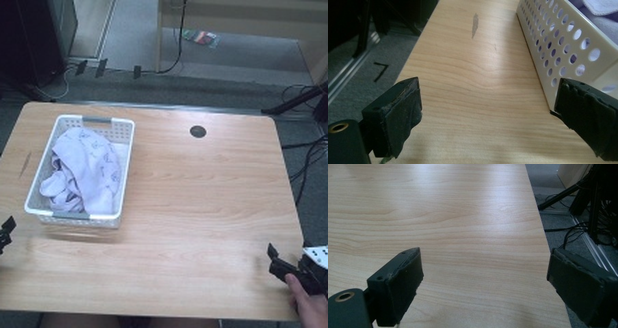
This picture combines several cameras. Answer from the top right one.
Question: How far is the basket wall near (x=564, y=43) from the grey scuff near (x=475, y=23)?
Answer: 15.8 centimetres

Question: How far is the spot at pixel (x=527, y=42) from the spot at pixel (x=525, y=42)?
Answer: 1.0 centimetres

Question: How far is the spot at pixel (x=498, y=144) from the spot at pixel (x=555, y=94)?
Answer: 8.6 centimetres

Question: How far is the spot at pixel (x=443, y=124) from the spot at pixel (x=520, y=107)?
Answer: 8.5 centimetres

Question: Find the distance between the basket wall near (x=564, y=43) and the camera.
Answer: 15.8 centimetres

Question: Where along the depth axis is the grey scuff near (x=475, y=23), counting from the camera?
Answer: 26.7 centimetres

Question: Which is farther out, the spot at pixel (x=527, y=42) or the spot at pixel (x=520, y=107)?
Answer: the spot at pixel (x=527, y=42)

